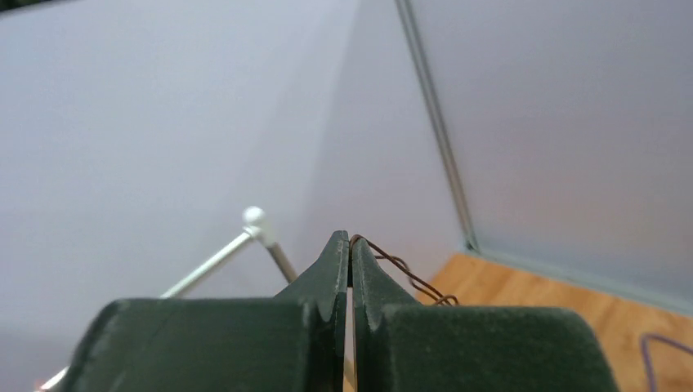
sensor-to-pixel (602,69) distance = 26 inches.
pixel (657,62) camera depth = 24 inches.
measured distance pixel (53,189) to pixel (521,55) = 35 inches.
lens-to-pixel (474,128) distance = 37 inches.
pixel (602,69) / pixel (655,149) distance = 7 inches.
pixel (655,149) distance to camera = 27 inches.
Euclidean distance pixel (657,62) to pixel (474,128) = 16 inches.
